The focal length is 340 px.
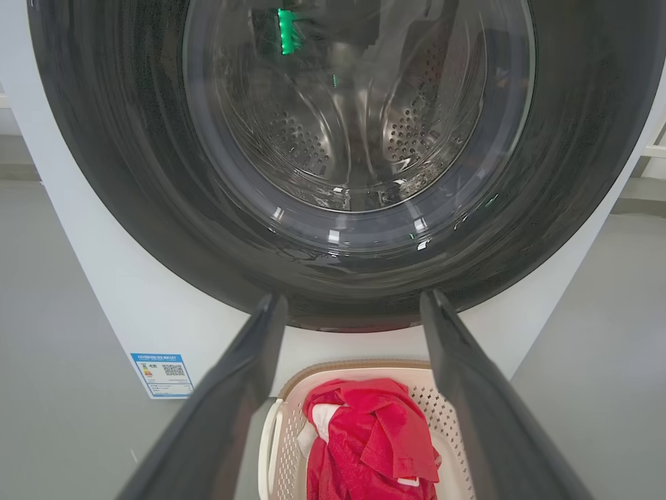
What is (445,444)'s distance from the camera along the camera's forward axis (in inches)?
20.19

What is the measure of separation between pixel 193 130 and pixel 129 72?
73 millimetres

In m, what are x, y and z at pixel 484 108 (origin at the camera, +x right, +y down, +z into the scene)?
(0.158, -0.148, 0.345)

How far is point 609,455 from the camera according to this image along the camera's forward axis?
53.8 cm

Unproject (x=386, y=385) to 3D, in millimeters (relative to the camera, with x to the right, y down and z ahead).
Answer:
(76, 194, 473)

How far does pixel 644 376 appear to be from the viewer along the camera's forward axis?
2.269 feet

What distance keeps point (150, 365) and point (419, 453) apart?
1.285ft

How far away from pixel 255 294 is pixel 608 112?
401 mm

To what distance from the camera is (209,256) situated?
1.273 feet

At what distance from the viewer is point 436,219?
40.2 centimetres

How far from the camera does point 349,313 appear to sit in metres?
0.433

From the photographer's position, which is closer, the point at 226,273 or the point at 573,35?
the point at 573,35

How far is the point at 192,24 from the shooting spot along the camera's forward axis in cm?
29.3

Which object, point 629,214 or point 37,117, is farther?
point 629,214

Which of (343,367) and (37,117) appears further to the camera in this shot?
(343,367)

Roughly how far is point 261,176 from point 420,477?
405mm

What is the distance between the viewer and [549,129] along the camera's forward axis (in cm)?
32.2
